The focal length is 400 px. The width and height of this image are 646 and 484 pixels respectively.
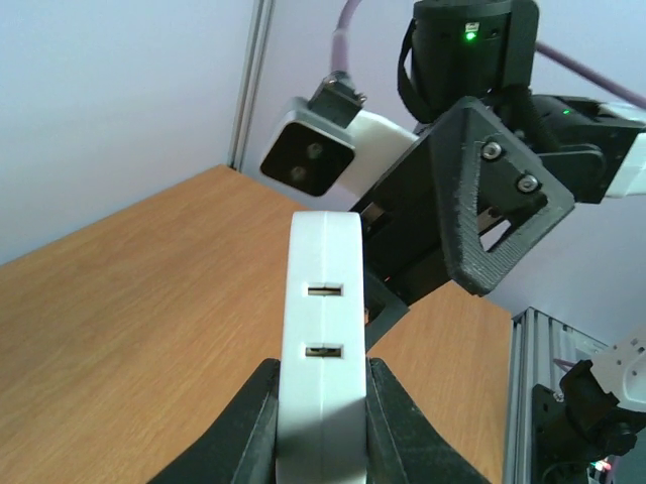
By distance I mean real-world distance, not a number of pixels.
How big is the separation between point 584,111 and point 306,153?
0.637 ft

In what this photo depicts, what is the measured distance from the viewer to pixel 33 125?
48.8 cm

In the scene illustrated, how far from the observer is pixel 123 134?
621mm

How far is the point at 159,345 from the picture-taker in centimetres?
50.3

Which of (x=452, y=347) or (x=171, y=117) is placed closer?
(x=452, y=347)

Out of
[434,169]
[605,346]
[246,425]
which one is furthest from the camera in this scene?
[605,346]

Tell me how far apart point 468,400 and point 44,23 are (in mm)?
726

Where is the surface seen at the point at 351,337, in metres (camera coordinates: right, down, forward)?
(0.006, 0.020, 0.080)

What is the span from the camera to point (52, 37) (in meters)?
0.46

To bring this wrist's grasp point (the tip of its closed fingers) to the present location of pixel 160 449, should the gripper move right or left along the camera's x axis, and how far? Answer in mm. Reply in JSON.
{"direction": "left", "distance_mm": 166}

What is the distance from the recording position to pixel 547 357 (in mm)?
696

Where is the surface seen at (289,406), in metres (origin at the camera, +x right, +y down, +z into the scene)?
(-0.006, 0.031, 0.074)

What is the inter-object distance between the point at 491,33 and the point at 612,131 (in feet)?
0.33

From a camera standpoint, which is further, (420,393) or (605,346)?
(605,346)

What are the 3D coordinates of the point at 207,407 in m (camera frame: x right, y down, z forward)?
(-0.130, 0.196, 0.456)

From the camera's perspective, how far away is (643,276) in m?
0.70

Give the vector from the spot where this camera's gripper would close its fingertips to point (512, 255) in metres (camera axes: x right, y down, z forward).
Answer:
(0.069, -0.028, 0.048)

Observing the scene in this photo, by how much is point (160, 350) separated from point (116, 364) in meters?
0.05

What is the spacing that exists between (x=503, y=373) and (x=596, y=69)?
487mm

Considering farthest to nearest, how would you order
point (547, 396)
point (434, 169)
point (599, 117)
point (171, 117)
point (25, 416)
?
point (171, 117) > point (547, 396) > point (25, 416) > point (599, 117) > point (434, 169)

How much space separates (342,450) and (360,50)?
0.77 m

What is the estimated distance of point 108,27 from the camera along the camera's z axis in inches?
20.20

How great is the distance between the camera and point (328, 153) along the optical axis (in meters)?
0.20

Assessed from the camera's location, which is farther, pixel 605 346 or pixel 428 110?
pixel 605 346

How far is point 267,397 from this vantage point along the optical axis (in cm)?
7.6

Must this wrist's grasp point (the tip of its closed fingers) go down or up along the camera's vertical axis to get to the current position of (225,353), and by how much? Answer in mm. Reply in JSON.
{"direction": "down", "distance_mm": 117}

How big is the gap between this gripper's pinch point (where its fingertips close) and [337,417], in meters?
0.02
